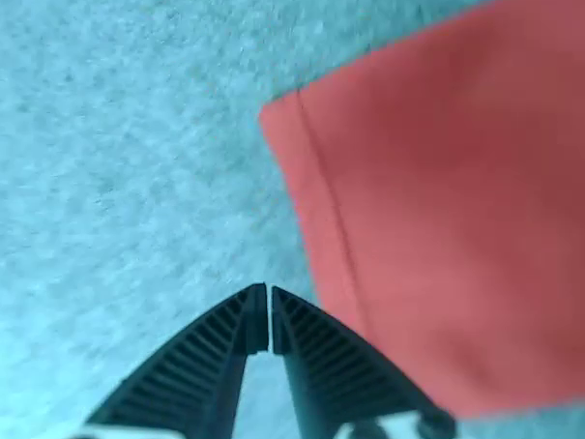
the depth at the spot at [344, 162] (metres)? About 0.20 metres from the camera.
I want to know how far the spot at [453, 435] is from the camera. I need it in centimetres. Depth: 7 centimetres.
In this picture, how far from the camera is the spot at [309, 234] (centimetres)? About 20 centimetres from the camera.
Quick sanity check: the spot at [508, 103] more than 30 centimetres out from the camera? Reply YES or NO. NO
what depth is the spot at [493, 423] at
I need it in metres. Roughly 0.18 metres.
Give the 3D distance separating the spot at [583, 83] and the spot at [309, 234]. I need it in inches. About 5 inches.
